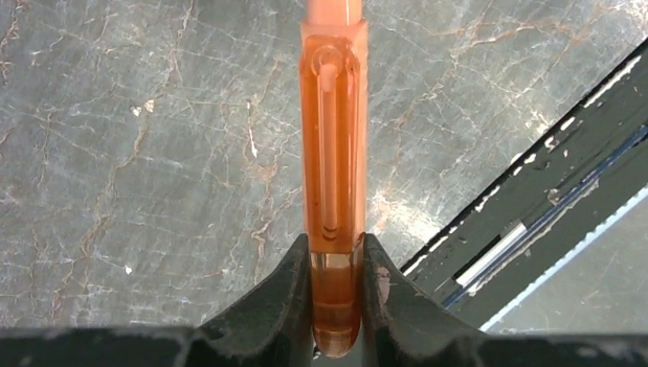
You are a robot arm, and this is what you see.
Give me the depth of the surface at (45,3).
roughly 7.8 inches
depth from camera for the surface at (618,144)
roughly 12.8 inches
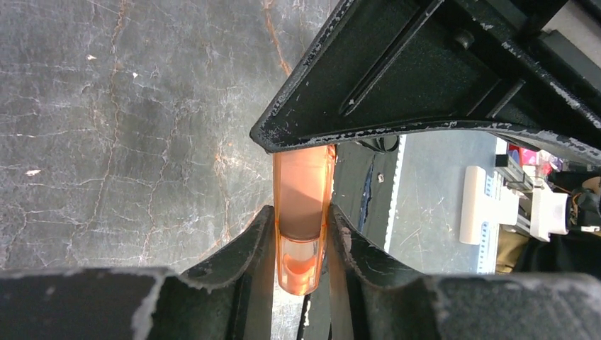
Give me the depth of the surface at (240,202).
roughly 9.8 inches
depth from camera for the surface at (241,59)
roughly 9.8 inches
